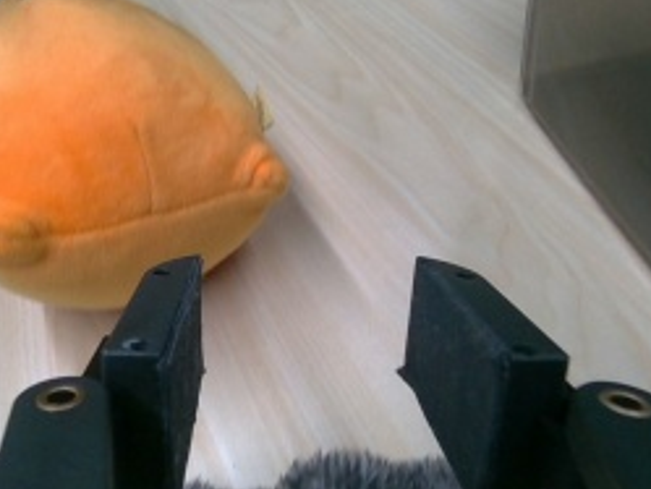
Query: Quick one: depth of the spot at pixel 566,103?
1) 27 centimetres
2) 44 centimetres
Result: 1
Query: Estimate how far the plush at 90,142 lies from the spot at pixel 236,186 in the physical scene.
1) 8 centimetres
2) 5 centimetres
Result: 2
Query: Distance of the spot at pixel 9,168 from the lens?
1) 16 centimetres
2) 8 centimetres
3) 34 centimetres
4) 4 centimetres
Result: 1
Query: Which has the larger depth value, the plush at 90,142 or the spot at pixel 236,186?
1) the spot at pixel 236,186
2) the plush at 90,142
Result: 1
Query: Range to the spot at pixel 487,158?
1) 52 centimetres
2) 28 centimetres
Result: 2
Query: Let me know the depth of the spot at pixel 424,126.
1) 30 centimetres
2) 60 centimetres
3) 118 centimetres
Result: 1
